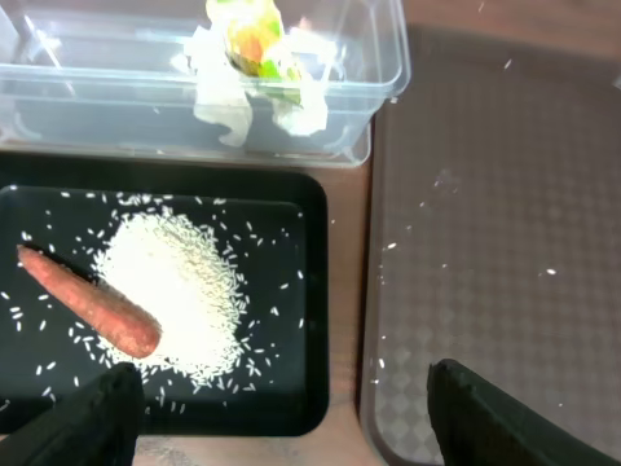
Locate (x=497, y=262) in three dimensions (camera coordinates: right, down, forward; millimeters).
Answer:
(161, 25, 374)

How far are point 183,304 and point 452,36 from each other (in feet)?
1.246

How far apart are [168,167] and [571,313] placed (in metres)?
0.357

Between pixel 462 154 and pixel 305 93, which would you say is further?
pixel 462 154

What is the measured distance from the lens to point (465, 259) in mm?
370

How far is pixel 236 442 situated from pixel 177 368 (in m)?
0.067

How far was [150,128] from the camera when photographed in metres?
0.318

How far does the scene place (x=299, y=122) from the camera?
0.321m

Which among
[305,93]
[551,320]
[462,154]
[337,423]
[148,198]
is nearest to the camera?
[305,93]

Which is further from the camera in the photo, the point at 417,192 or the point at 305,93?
the point at 417,192

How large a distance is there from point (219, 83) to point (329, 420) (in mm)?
249

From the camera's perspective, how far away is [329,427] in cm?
31.1

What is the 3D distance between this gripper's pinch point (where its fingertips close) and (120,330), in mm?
225

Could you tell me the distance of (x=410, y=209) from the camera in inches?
14.81

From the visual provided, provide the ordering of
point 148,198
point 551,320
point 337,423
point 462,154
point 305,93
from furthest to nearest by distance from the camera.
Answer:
1. point 462,154
2. point 551,320
3. point 148,198
4. point 337,423
5. point 305,93

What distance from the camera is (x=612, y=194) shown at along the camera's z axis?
41.9 cm

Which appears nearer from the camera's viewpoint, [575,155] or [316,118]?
[316,118]

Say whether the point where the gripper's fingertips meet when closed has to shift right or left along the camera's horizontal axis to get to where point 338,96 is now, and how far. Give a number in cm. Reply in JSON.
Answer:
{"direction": "right", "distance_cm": 2.5}

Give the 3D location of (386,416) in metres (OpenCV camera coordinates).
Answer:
(0.056, 0.137, 0.317)

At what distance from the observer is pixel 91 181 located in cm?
32.7

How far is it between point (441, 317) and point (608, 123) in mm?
286

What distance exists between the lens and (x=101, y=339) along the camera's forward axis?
11.73 inches

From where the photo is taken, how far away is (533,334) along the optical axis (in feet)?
1.179

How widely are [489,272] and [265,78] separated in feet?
0.811

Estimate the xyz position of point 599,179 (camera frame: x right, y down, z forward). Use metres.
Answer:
(0.278, -0.052, 0.422)

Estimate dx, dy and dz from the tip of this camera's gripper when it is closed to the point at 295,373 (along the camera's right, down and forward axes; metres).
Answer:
(-0.004, 0.071, 0.220)

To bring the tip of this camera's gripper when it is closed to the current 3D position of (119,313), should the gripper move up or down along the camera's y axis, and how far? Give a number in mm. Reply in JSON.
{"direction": "down", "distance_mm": 23}
